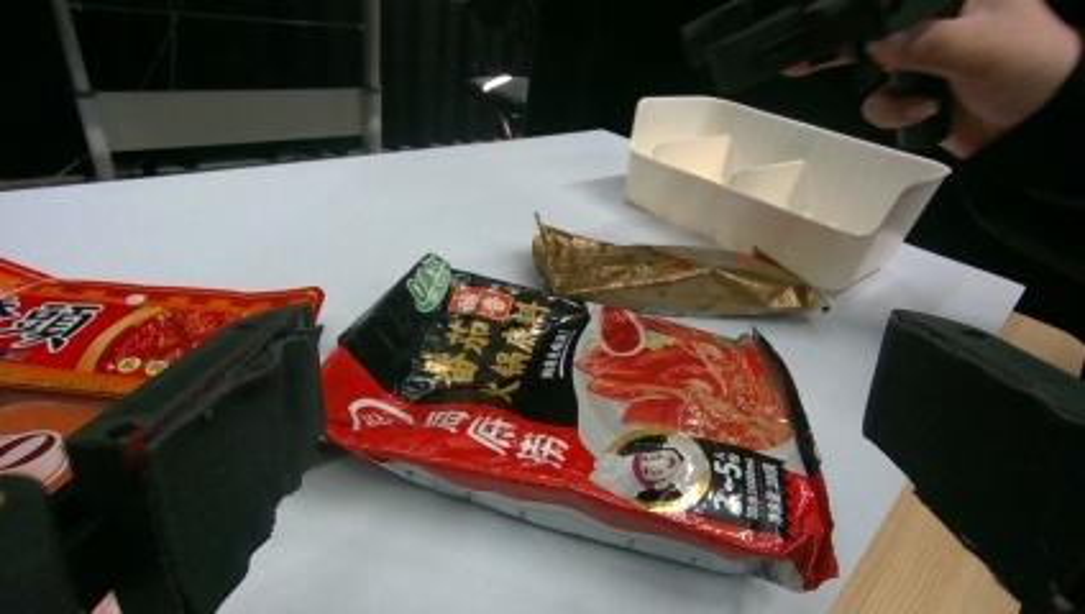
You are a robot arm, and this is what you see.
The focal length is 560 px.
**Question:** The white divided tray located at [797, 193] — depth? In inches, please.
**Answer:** 20.7 in, roughly.

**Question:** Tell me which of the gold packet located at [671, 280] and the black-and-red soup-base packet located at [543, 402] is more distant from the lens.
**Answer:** The gold packet is deeper.

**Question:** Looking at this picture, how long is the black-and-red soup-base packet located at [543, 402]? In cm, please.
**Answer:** I make the black-and-red soup-base packet located at [543, 402] about 19.3 cm.

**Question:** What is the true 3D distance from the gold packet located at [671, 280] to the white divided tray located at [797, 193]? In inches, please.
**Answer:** About 10.2 in.

